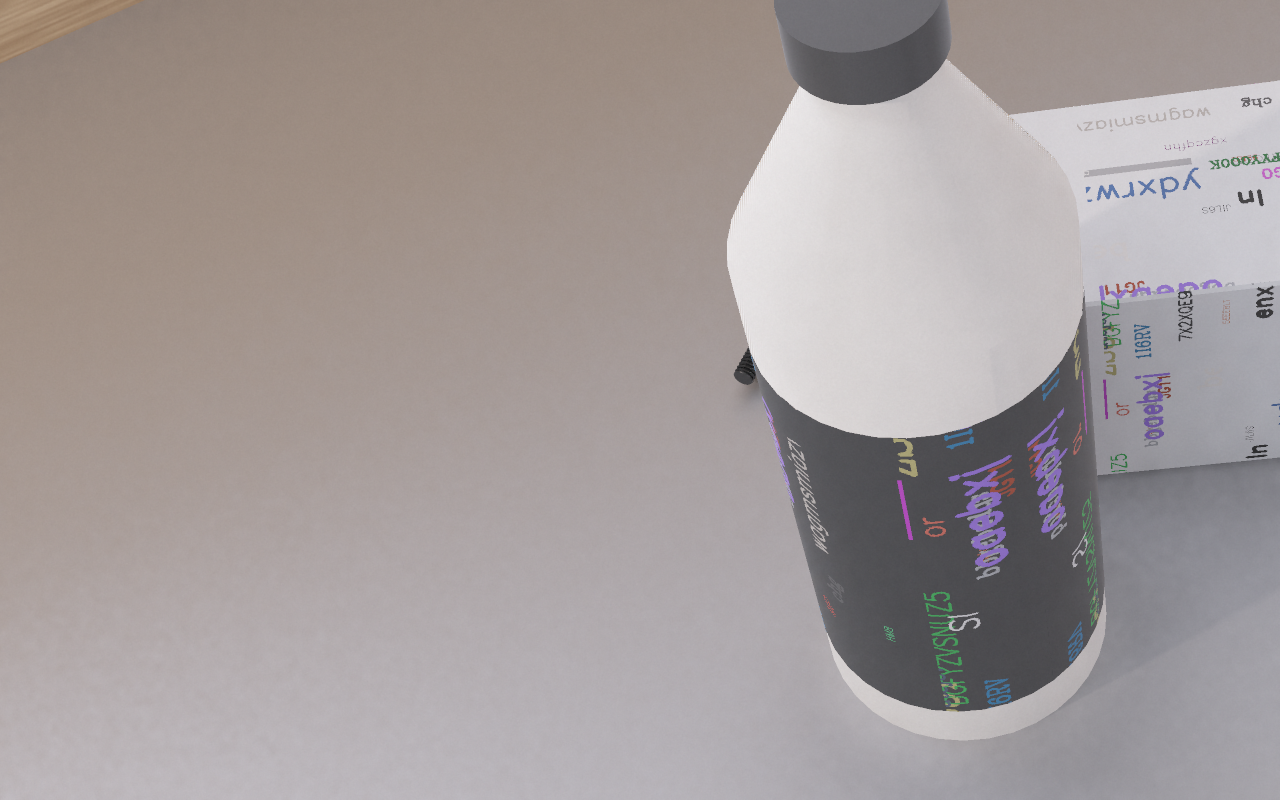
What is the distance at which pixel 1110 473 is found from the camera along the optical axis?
56.4 cm

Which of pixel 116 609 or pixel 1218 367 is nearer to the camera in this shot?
pixel 1218 367

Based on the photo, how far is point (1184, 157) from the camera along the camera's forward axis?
0.529 m

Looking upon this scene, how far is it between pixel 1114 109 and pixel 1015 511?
0.444 ft

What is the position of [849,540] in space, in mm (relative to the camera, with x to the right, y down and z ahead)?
(45, 30, 469)

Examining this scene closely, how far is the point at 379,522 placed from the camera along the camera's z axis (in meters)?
0.605

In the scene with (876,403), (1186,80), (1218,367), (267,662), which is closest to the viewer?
(876,403)

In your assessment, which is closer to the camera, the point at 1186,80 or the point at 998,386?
the point at 998,386

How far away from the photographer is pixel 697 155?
2.172 feet

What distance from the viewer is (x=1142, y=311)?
0.510 meters

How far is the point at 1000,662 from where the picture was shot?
0.500m

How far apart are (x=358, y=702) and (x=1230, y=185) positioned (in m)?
0.257

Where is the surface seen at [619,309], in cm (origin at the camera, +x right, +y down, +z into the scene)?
(-0.6, -2.6, 63.2)

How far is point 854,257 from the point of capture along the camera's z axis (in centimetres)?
40.3

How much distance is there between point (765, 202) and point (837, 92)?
0.040 m

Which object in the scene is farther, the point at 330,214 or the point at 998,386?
the point at 330,214

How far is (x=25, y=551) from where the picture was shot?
24.59 inches

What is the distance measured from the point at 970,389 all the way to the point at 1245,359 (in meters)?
0.135

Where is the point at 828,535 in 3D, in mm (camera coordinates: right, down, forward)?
(41, 30, 475)

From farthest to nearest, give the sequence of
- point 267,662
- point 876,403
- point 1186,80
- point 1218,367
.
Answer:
point 1186,80
point 267,662
point 1218,367
point 876,403

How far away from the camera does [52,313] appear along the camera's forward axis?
679mm

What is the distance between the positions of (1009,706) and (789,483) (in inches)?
3.41

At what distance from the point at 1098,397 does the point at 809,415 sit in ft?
0.424
